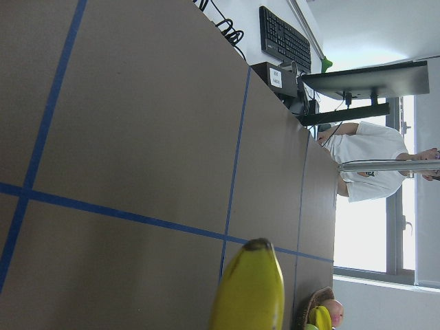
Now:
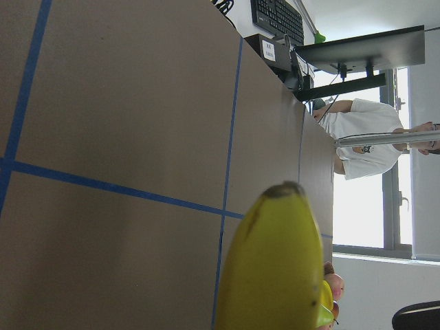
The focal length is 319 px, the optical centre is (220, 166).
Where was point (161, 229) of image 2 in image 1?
[164, 254]
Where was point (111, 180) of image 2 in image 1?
[119, 207]
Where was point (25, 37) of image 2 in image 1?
[49, 74]
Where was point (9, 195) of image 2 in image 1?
[25, 222]
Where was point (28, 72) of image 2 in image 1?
[49, 107]
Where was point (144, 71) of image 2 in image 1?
[156, 102]
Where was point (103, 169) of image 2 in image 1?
[113, 196]
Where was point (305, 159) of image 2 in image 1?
[308, 184]
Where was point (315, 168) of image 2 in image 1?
[318, 192]
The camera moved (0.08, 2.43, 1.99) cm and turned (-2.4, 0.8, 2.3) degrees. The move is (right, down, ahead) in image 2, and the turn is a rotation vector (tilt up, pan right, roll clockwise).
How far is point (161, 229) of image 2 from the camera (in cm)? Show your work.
Match in image 1: (164, 254)
Lens distortion: small
Corrected for the turn = (164, 254) rotated by (2.4, -0.8, -2.3) degrees = (163, 242)
Parallax in y = 242 - 229 = 13 px
Pixels from centre = 242 - 166 = 76 px
Depth = (focal length * move down - pixels from centre * move ahead) / parallax = (319 * 2.43 - 76 * 1.99) / 13 = (775.17 - 151.24) / 13 = 623.93 / 13 = 48.0 cm
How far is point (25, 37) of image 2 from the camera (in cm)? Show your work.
Match in image 1: (49, 74)
Lens distortion: small
Corrected for the turn = (49, 74) rotated by (2.4, -0.8, -2.3) degrees = (37, 66)
Parallax in y = 66 - 37 = 29 px
Pixels from centre = 66 - 166 = -100 px
Depth = (focal length * move down - pixels from centre * move ahead) / parallax = (319 * 2.43 - (-100) * 1.99) / 29 = (775.17 - (-199)) / 29 = 974.17 / 29 = 33.6 cm
